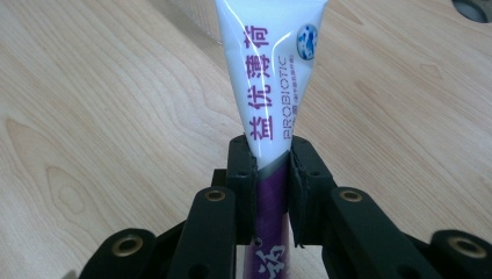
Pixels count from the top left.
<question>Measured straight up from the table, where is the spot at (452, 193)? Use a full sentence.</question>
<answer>Relative to the table, the height of the spot at (452, 193) is 0.0 cm.</answer>
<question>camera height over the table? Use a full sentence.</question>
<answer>The camera is 18.6 cm above the table.</answer>
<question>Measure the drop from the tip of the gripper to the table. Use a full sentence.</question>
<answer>The tool tip's height over the table is 7.8 cm.</answer>
